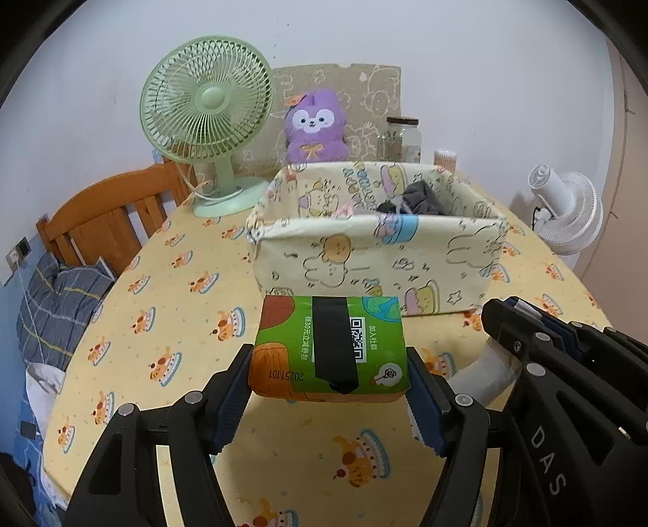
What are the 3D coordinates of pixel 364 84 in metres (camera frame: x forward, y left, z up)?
(0.454, -0.090, 0.478)

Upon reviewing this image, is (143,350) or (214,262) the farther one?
(214,262)

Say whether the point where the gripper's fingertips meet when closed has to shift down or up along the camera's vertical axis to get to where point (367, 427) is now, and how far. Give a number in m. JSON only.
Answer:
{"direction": "down", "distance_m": 0.062}

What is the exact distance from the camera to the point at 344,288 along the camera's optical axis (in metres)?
0.185

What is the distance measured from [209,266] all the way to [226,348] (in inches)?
5.38

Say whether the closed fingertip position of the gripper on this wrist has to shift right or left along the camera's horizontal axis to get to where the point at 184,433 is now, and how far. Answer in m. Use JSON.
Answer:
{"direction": "left", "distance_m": 0.042}

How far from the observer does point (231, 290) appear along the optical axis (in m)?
0.257

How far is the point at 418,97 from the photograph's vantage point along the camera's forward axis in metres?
0.470

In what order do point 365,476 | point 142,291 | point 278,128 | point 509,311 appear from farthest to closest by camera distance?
point 278,128 → point 142,291 → point 365,476 → point 509,311

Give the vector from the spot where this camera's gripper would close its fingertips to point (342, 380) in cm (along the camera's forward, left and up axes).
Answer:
(-3.4, -0.6, -0.5)

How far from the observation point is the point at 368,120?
0.519 meters

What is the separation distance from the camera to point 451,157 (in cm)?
46.5

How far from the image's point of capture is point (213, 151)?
322 millimetres

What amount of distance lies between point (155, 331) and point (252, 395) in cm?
14.0

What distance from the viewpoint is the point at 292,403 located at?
162mm

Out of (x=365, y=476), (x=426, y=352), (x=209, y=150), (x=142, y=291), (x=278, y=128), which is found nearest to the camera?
(x=365, y=476)

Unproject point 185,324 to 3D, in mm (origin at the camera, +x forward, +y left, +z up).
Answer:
(223, 144, -42)

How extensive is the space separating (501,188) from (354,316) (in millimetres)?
819

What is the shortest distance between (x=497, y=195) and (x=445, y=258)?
72.3cm

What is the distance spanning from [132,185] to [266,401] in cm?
74.9

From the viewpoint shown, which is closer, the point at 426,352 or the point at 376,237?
the point at 376,237

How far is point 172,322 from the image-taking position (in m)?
0.225

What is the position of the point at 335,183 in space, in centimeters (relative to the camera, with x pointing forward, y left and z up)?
(27.6, -0.9, 11.6)

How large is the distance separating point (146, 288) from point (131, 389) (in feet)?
0.502

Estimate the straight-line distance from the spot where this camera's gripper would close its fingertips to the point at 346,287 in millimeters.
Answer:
64

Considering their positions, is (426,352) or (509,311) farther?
(426,352)

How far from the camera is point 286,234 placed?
5.97 inches
